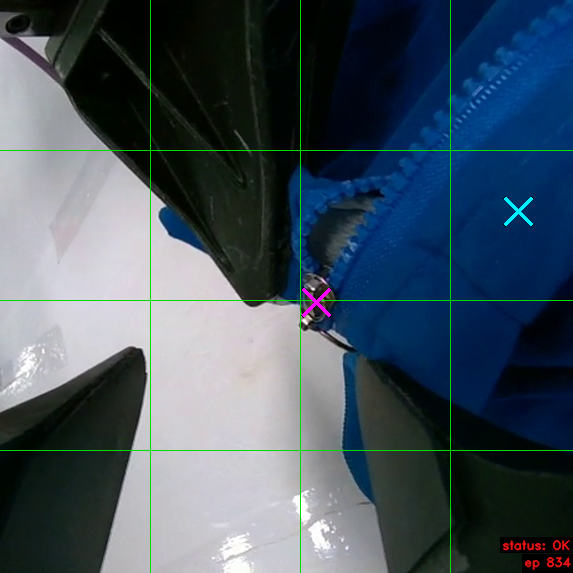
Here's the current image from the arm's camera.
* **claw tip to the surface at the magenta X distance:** 0.04 m
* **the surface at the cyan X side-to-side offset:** right: 0.05 m
